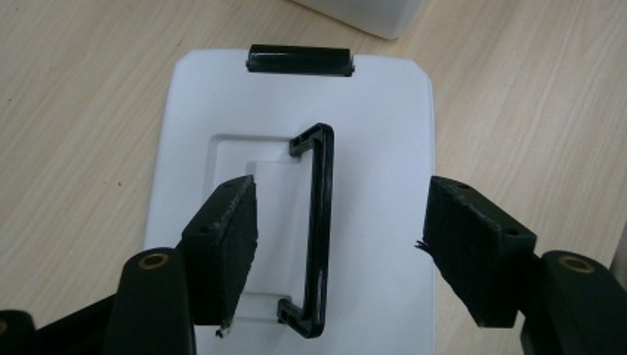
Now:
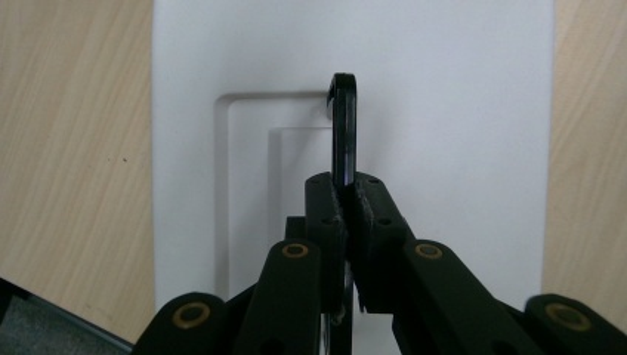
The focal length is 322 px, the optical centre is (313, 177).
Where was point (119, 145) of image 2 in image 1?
[116, 170]
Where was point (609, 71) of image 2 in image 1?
[526, 148]
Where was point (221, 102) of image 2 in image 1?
[214, 140]
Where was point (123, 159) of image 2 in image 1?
[118, 182]
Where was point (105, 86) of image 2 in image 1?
[115, 119]
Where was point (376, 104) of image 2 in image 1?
[343, 153]
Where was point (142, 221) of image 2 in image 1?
[125, 241]
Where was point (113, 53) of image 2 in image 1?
[127, 94]
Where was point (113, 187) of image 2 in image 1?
[103, 207]
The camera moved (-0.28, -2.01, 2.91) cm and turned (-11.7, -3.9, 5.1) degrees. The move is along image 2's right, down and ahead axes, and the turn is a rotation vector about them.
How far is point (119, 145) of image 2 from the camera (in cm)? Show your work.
Match in image 1: (116, 170)
Lens distortion: small
Corrected for the turn = (116, 170) rotated by (11.7, 3.9, -5.1) degrees = (139, 121)
Disparity in y = 121 - 145 = -24 px
Pixels from centre = 121 - 177 = -56 px
Depth = (focal length × move down - pixels from centre × move ahead) / disparity = (322 × (-2.01) - (-56) × 2.91) / (-24) = (-647.22 - (-162.96)) / (-24) = -484.26 / (-24) = 20.2 cm
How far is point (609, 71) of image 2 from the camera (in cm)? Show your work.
Match in image 1: (526, 148)
Lens distortion: small
Corrected for the turn = (526, 148) rotated by (11.7, 3.9, -5.1) degrees = (564, 54)
Disparity in x = 564 - 609 = -45 px
Pixels from centre = 564 - 313 = 251 px
Depth = (focal length × move right - pixels from centre × move ahead) / disparity = (322 × (-0.28) - 251 × 2.91) / (-45) = (-90.16 - 730.41) / (-45) = -820.57 / (-45) = 18.2 cm
